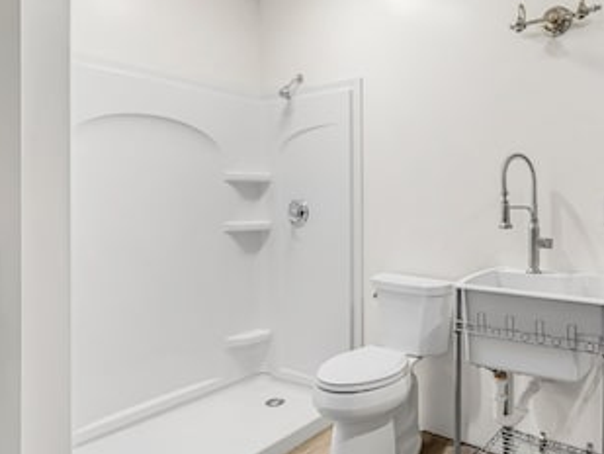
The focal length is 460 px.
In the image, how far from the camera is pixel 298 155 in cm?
289

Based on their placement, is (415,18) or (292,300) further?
(292,300)

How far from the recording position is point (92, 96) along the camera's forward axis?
8.00ft

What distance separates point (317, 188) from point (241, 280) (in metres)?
0.76

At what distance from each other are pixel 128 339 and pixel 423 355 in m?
1.50

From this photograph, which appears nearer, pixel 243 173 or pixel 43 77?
pixel 43 77

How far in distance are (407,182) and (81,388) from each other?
183 centimetres

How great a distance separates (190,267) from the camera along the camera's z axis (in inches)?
112

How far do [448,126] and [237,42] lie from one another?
1.51 metres

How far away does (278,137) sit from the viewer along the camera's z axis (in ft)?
9.84

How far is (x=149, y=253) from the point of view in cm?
269

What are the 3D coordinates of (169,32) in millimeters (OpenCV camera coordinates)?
(-682, -1065, 2670)

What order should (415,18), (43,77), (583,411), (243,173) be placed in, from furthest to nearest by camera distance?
1. (243,173)
2. (415,18)
3. (583,411)
4. (43,77)

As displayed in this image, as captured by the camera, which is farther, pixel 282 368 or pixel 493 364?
pixel 282 368

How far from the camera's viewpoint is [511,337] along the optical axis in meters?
1.54

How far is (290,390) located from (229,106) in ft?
5.68

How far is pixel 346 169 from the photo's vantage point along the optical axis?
262 centimetres

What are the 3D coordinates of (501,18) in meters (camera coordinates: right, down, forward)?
(0.92, -0.96, 1.94)

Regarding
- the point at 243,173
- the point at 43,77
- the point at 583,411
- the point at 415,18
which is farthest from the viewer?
the point at 243,173

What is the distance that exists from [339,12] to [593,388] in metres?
2.30

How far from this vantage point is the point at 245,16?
2994mm

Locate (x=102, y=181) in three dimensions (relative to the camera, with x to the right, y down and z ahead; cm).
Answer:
(-93, -24, 253)

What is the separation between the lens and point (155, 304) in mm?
2719
